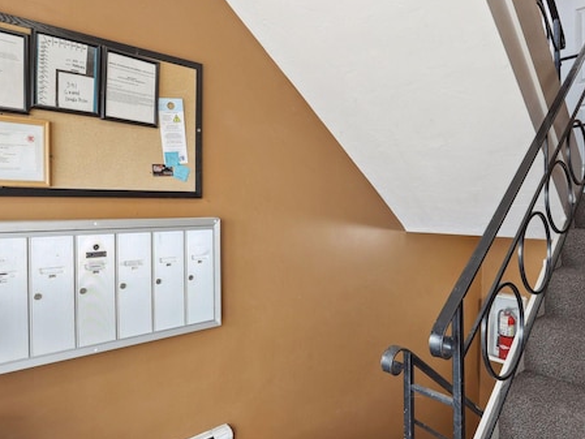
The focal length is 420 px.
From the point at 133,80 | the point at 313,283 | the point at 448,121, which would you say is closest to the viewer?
the point at 133,80

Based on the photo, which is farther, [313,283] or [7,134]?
[313,283]

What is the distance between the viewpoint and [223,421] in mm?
1741

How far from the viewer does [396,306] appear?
2.53m

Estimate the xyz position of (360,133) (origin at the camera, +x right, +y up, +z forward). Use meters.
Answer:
(0.34, 0.43, 2.06)

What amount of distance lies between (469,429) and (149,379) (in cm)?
270

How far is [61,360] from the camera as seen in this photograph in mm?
1333

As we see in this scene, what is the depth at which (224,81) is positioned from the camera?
1707mm

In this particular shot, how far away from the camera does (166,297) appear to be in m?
1.54

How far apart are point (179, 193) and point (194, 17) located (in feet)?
2.27

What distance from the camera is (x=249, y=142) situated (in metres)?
1.79

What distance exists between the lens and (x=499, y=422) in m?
1.48

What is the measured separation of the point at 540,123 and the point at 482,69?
1.28 ft

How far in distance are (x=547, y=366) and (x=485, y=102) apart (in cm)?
103

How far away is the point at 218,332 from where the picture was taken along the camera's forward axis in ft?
5.64

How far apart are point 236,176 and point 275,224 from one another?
298 millimetres

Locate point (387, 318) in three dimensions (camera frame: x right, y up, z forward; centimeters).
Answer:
(56, -58, 248)

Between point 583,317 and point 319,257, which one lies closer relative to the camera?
point 583,317

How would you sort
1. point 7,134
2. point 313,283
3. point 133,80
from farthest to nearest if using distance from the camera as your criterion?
1. point 313,283
2. point 133,80
3. point 7,134

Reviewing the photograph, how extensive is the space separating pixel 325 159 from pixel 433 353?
1202mm

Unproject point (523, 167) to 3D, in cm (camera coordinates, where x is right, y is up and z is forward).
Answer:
(80, 18, 143)

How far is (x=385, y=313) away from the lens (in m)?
2.46

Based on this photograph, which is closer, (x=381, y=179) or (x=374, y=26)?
(x=374, y=26)
